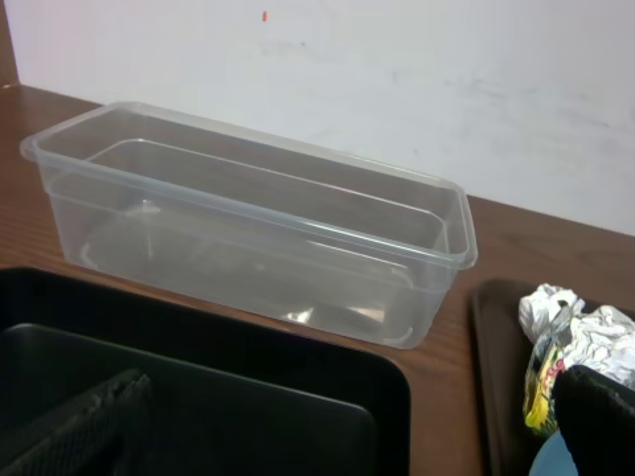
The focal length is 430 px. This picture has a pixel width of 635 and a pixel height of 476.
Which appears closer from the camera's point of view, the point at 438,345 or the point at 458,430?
the point at 458,430

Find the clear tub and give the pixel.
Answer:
[257,226]

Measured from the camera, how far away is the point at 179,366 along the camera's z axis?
0.943ft

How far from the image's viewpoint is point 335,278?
0.304 m

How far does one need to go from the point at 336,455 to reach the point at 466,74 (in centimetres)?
45.3

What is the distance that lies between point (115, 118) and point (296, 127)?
0.850 ft

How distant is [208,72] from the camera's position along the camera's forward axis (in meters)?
0.578

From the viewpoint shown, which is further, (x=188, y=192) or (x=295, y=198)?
(x=295, y=198)

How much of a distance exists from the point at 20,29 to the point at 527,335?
0.723 meters

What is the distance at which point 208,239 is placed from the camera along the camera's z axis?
31.0 cm

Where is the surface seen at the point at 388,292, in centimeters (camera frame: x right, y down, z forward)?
(5.0, 3.9, 30.1)

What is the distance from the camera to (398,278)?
0.954ft

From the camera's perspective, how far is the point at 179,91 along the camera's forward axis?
0.600m

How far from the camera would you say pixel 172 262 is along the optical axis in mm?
330

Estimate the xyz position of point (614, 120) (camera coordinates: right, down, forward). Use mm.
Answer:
(370, -146, 502)

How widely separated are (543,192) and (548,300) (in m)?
0.266

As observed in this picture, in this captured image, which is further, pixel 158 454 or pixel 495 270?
pixel 495 270

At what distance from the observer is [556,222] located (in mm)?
565
